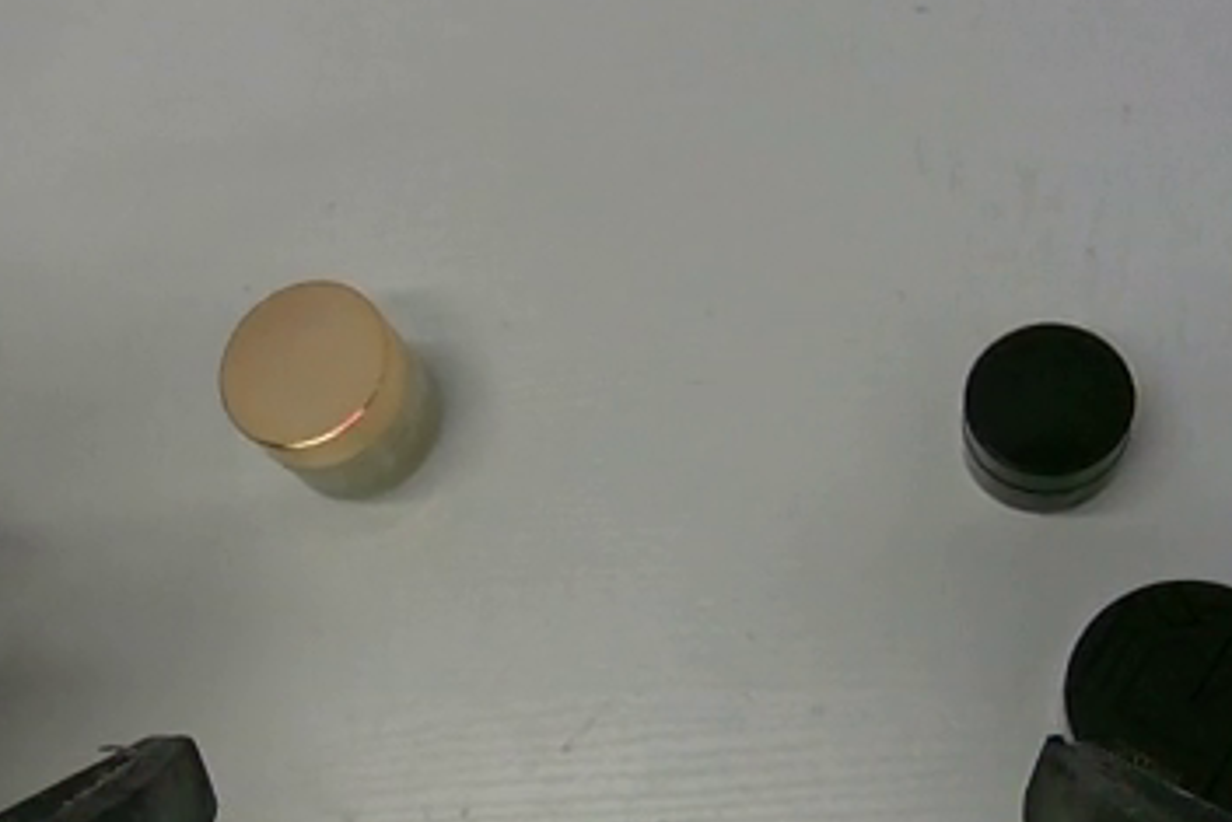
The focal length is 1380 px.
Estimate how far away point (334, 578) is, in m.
0.441
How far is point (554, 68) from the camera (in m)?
0.474
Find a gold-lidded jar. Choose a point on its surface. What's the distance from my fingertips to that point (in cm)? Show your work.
Where the fingertips would meet: at (607, 769), depth ≈ 14.9 cm
Gold-lidded jar: at (327, 390), depth ≈ 40.9 cm
Forward = object depth - fingertip depth = 40.9 - 14.9 = 26.0 cm
Right of the fingertips ≈ -8.3 cm
Down from the fingertips ≈ -7.6 cm
Total distance = sqrt(forward^2 + right^2 + down^2) = sqrt(26.0^2 + (-8.3)^2 + (-7.6)^2) = 28.3 cm
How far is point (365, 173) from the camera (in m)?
0.482
